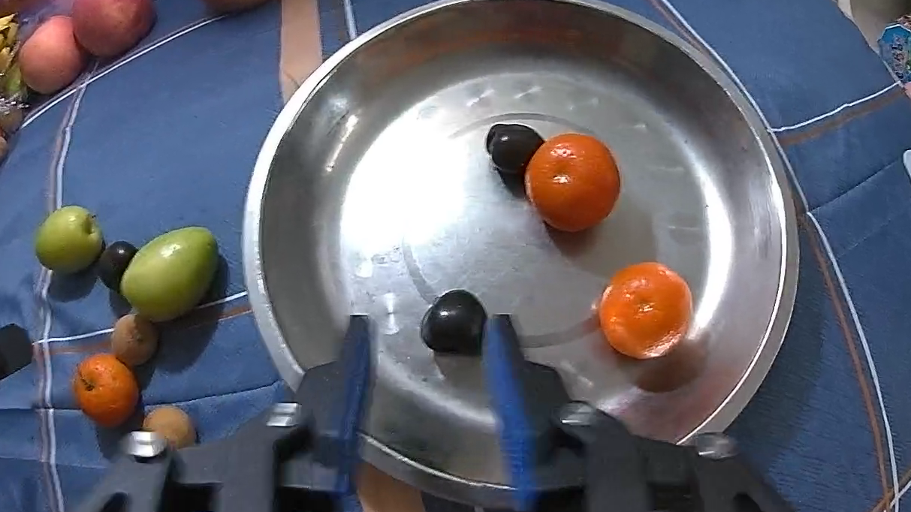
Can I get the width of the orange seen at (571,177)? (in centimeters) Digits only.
3.7
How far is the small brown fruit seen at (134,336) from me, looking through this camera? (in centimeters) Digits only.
18.2
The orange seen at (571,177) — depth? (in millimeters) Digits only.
168
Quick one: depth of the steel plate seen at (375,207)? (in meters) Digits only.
0.211
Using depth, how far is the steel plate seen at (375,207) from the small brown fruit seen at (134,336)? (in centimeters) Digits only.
13.5
